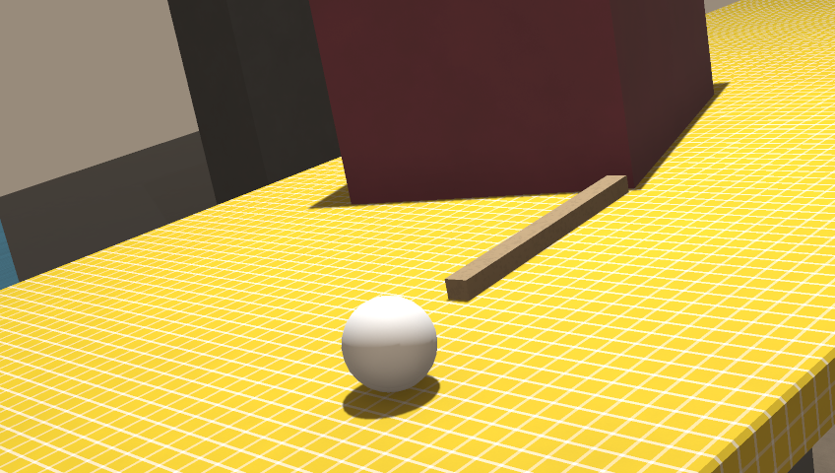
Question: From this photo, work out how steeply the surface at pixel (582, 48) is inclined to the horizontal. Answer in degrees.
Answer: 90

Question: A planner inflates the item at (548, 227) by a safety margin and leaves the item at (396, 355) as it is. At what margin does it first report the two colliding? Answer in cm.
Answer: 7.7

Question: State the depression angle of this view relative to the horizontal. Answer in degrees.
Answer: 16

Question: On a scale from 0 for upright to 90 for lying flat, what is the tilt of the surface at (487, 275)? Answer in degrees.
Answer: 0

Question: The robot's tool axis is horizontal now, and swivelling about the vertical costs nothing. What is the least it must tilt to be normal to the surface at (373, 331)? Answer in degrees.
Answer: 39

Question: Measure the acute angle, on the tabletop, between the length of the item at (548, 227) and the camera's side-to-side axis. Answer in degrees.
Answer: 53

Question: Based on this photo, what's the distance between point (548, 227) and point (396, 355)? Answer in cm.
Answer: 19.2

